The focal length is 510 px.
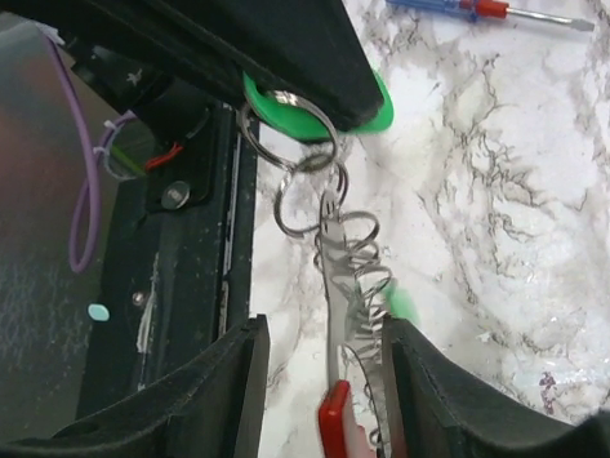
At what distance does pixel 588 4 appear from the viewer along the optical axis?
0.405 m

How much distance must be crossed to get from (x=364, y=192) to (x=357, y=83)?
0.297m

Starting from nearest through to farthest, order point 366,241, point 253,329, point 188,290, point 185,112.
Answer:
1. point 253,329
2. point 366,241
3. point 188,290
4. point 185,112

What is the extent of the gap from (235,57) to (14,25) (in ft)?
2.773

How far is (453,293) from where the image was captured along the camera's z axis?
340mm

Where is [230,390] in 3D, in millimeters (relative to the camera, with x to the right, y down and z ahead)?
(-16, 34, 105)

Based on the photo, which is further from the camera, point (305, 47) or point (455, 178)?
point (455, 178)

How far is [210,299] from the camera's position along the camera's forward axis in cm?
42.4

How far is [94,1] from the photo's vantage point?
9.3 cm

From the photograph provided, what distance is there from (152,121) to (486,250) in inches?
12.87

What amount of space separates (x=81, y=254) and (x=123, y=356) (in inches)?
5.11

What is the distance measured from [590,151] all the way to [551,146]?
26 mm

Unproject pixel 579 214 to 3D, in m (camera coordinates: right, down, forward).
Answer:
(0.185, -0.010, 0.328)

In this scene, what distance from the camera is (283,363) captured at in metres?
0.368

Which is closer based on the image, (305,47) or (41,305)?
(305,47)

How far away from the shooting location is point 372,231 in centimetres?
38.1

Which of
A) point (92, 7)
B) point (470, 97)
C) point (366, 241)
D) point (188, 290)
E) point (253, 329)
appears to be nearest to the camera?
point (92, 7)

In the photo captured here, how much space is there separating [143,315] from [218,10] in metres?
0.383

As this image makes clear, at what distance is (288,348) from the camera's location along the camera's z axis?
372 mm

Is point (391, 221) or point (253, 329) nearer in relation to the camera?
point (253, 329)

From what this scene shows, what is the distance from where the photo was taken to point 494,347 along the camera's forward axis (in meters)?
0.312

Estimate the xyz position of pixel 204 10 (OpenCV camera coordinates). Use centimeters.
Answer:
(-1.7, -3.8, 9.3)

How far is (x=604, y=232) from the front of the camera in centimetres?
31.6
